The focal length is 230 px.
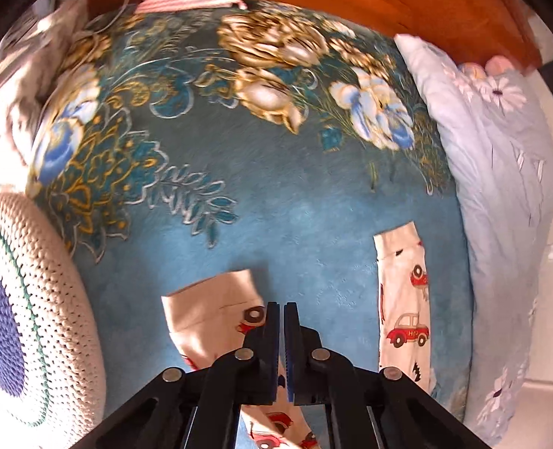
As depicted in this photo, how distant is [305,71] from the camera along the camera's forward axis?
1.004 feet

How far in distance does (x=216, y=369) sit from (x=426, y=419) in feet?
0.228

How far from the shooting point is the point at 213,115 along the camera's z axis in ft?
0.804

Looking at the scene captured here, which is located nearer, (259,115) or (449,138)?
(259,115)

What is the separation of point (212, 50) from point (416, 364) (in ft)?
1.900

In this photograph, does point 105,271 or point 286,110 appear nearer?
point 105,271

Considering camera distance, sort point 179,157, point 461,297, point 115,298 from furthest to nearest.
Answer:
point 461,297, point 179,157, point 115,298

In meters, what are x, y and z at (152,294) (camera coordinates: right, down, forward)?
(-0.117, 0.064, 0.190)

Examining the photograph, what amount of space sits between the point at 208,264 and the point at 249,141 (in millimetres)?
143

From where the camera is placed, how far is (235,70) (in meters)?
0.265

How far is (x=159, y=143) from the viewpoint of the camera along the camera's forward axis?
21.8 centimetres

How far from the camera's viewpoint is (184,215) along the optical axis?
0.704ft

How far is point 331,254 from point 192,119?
227mm

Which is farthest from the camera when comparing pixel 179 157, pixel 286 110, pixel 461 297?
pixel 461 297

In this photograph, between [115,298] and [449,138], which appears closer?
[115,298]

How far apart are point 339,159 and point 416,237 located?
0.570 ft

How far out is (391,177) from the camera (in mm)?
332

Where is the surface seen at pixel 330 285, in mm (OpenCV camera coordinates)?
(63, 71, 261)

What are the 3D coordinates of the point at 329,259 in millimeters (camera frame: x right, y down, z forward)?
(62, 41, 267)

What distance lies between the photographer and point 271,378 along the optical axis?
0.066 metres

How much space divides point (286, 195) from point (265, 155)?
52mm

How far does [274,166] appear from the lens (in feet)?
0.851

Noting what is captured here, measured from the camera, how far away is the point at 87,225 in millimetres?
177
